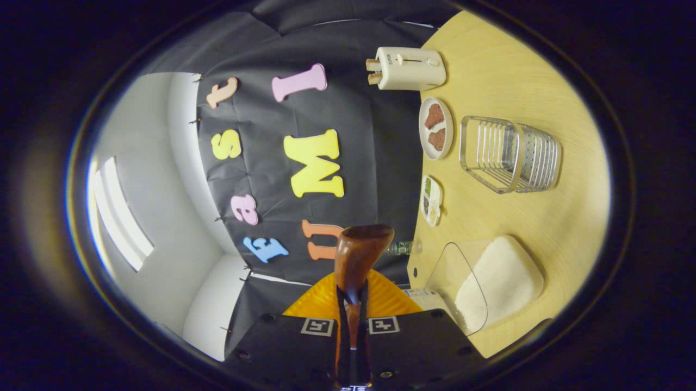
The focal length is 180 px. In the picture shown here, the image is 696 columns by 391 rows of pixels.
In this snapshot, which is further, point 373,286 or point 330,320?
point 373,286

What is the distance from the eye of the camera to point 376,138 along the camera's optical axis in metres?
0.696

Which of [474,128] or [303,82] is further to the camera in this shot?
[303,82]

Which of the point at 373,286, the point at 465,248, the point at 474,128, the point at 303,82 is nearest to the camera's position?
the point at 373,286

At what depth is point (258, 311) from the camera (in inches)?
38.38

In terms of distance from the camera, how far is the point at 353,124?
2.249 feet

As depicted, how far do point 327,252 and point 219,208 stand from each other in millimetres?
909

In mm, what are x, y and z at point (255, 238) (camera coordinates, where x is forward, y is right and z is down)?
(1072, -662, 315)

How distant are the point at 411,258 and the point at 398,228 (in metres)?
0.192

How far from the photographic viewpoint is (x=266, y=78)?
61.0 cm

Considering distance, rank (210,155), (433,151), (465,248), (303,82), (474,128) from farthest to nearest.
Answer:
(210,155)
(303,82)
(433,151)
(465,248)
(474,128)

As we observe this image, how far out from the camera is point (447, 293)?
0.354 m

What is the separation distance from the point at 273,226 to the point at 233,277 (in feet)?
5.039

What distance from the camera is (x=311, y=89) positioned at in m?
0.628

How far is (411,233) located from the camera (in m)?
0.842

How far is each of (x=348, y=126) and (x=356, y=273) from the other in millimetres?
720

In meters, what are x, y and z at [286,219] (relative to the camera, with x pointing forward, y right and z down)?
(0.976, -0.375, 0.140)

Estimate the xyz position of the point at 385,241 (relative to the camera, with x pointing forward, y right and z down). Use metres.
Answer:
(0.092, 0.019, 0.027)

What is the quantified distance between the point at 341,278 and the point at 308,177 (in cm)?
80.7

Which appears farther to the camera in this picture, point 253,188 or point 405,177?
point 253,188

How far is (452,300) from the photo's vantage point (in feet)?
1.035

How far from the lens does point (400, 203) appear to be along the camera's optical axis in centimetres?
80.8

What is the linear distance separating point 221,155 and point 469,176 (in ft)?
4.250
